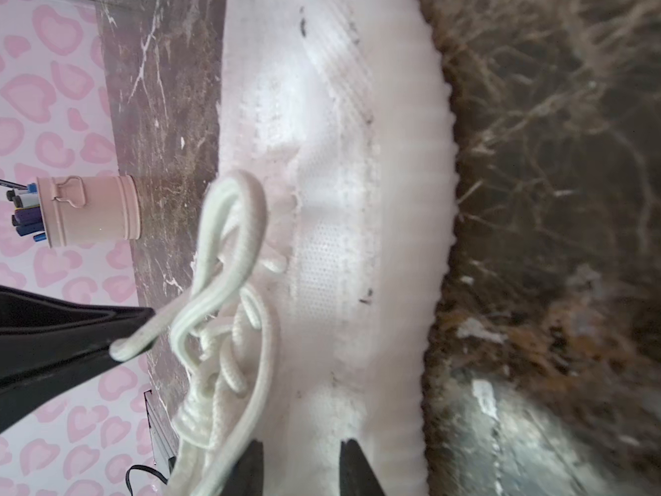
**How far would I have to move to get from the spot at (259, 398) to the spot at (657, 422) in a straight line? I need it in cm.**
9.4 cm

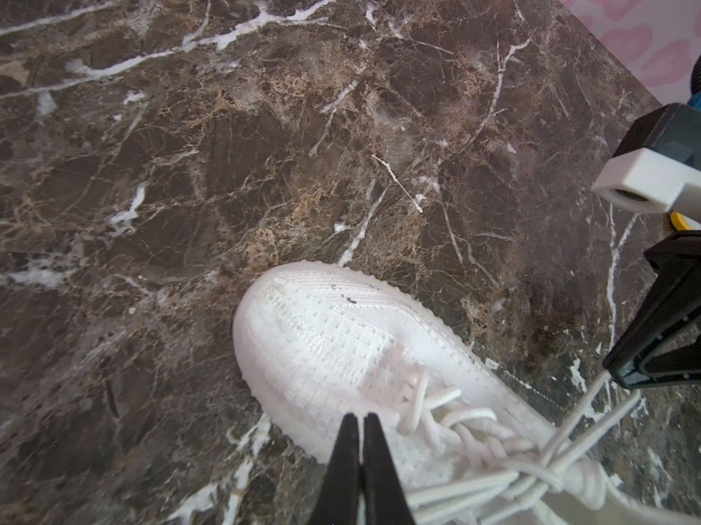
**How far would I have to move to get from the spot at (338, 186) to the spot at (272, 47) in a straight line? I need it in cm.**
11.5 cm

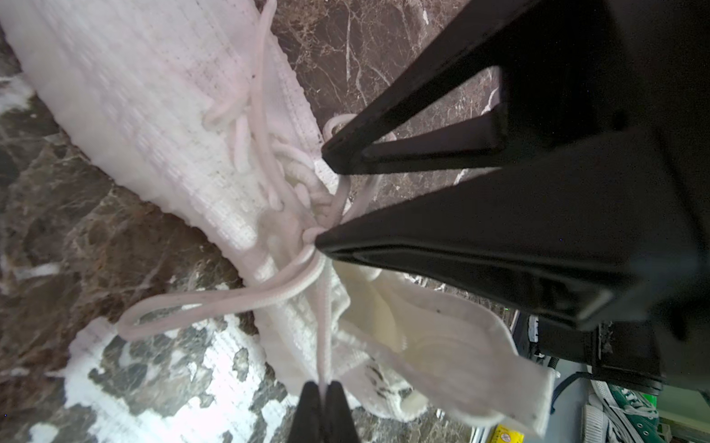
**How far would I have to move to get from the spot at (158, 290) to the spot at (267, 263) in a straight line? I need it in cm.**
5.0 cm

